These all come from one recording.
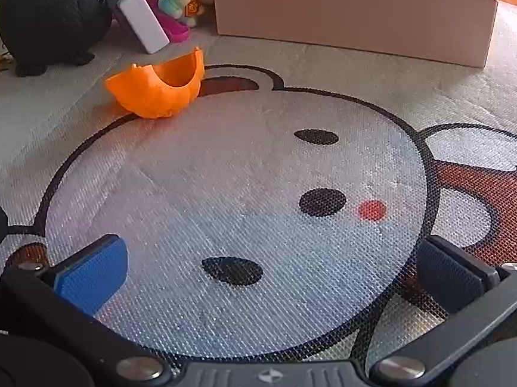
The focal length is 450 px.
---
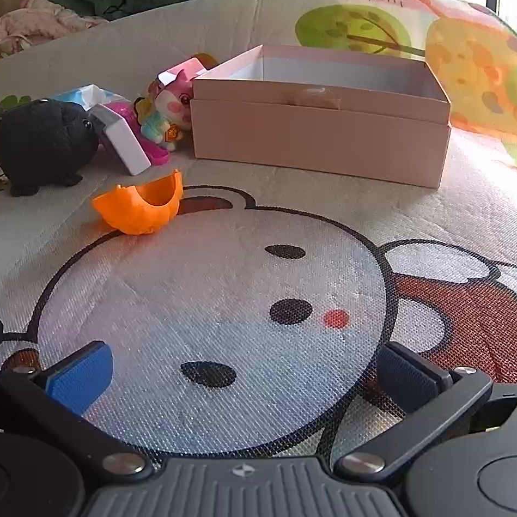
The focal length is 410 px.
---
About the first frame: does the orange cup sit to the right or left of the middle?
Left.
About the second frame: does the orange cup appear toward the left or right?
Left.
